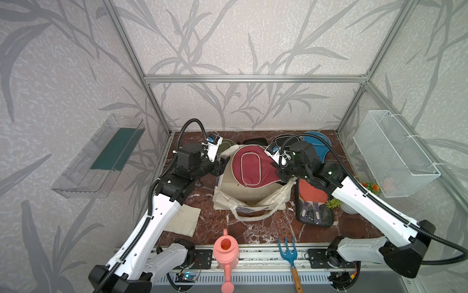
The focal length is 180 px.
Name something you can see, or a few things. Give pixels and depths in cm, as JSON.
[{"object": "beige gardening glove", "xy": [187, 216], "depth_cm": 86.6}]
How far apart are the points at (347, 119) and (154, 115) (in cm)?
122.3
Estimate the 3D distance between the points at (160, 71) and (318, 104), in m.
0.930
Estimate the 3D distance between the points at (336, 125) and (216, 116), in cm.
82.5
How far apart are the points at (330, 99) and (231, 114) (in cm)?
62.7
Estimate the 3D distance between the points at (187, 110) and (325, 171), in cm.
92.4
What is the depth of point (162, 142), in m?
1.213
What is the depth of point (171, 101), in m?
1.089
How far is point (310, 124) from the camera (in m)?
1.256
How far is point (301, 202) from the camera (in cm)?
90.4
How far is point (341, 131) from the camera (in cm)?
124.5
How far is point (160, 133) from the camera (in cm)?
119.9
